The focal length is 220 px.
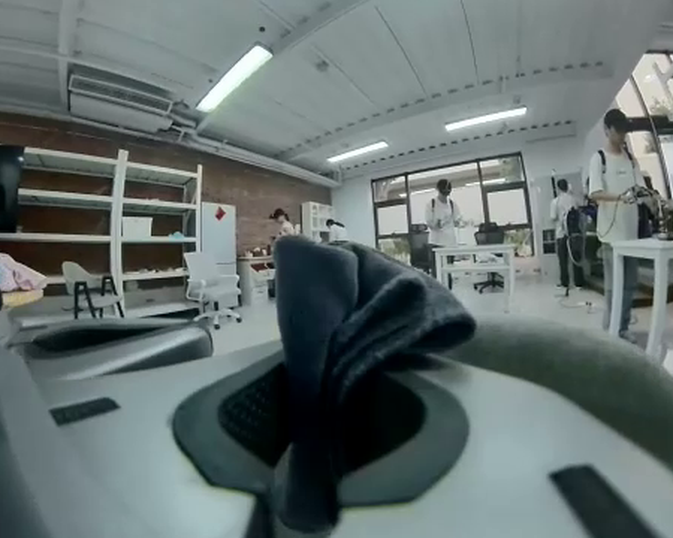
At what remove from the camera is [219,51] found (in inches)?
57.73

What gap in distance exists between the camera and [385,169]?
4.924 m

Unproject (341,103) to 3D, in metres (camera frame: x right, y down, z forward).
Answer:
(0.094, -2.325, 2.671)

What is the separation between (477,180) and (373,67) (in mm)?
3324

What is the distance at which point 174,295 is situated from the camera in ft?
9.135

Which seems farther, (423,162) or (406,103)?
(423,162)

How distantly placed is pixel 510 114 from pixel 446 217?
180.1cm

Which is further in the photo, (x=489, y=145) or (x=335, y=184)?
(x=335, y=184)

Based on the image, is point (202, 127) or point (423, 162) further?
point (423, 162)

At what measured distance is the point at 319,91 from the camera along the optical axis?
238.4 centimetres

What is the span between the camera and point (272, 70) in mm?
1904

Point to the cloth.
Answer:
(343, 323)

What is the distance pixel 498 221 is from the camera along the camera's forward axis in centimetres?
405.2

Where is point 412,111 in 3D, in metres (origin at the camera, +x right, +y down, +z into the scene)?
(1.137, -2.251, 2.708)

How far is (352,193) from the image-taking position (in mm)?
5437

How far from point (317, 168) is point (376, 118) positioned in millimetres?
2331

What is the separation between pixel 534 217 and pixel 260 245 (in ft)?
17.581

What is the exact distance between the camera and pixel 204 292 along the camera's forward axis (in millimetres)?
2256
